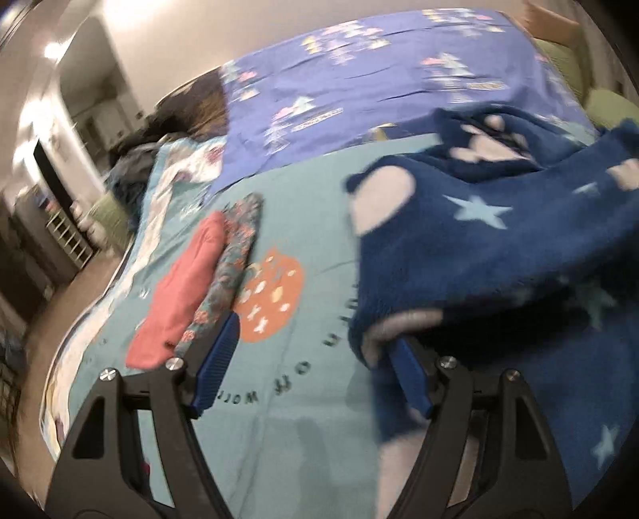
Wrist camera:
point (288, 268) camera distance:
25.0cm.
camera depth of point (338, 79):
71.8cm.
camera range to point (184, 381):
6.4cm.
measured depth of point (211, 433):
15.1cm.
farther from viewpoint point (265, 183) vs point (308, 254):
Point (265, 183).
measured depth of point (144, 99):
103.0cm.
